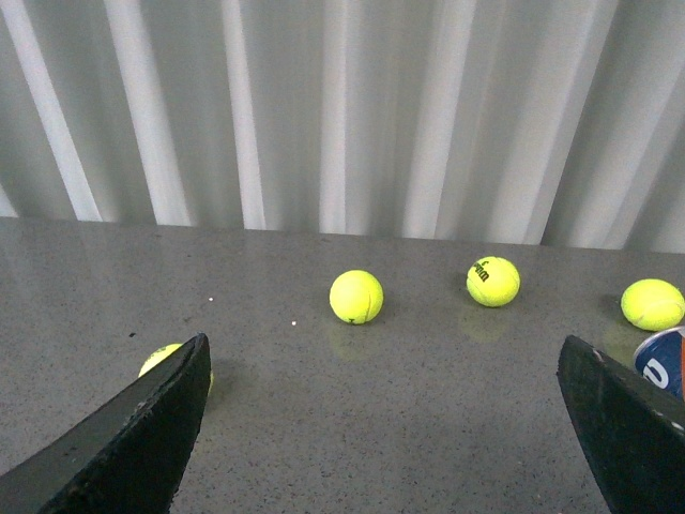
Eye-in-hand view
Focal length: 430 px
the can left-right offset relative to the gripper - Right by 29 centimetres
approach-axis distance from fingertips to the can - 22 centimetres
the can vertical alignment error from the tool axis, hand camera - Down by 20 centimetres
